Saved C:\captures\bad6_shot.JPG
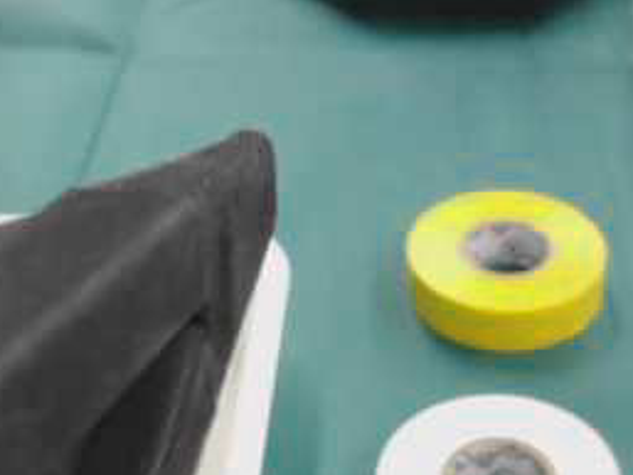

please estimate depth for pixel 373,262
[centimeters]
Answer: 60.7
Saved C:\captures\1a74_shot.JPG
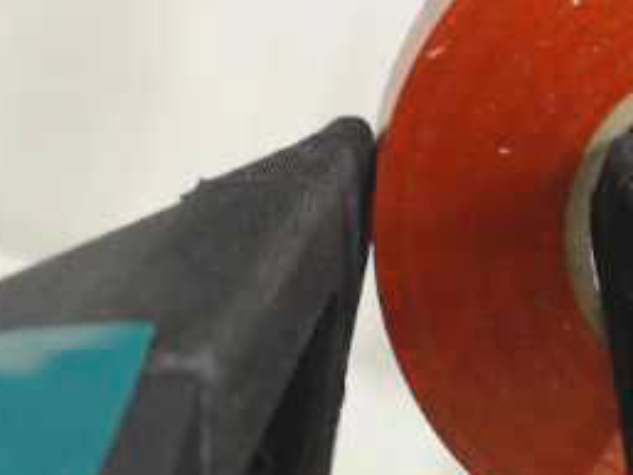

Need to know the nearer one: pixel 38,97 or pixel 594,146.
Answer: pixel 594,146
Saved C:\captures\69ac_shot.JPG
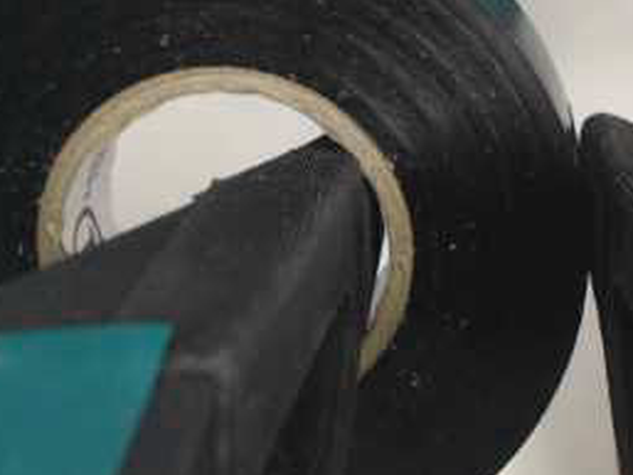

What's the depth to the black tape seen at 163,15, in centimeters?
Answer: 13.9
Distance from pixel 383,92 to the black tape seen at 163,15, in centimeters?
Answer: 2.1
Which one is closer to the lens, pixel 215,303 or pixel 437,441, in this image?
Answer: pixel 215,303
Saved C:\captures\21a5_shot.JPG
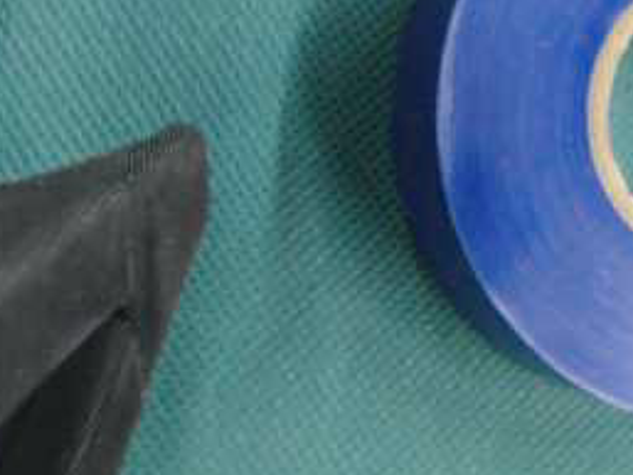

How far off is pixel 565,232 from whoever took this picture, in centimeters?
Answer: 18.2
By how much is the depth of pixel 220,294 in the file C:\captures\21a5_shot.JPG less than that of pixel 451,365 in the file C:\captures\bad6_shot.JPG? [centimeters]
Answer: 36.6
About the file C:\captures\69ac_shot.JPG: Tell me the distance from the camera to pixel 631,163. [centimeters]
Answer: 14.0
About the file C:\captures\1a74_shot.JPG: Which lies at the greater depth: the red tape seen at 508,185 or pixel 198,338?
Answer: red tape seen at 508,185
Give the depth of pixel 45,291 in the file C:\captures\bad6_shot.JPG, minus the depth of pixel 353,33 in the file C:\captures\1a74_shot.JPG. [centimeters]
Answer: -12.9
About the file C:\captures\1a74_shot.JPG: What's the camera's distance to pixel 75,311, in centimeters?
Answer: 9.4
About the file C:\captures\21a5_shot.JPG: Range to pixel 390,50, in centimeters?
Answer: 19.4
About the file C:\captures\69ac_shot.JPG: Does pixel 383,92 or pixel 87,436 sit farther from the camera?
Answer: pixel 383,92
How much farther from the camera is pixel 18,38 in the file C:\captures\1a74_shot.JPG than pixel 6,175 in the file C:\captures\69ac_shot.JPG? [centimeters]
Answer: 9.7
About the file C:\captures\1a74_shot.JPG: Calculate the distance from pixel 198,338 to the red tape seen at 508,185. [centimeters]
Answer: 4.9
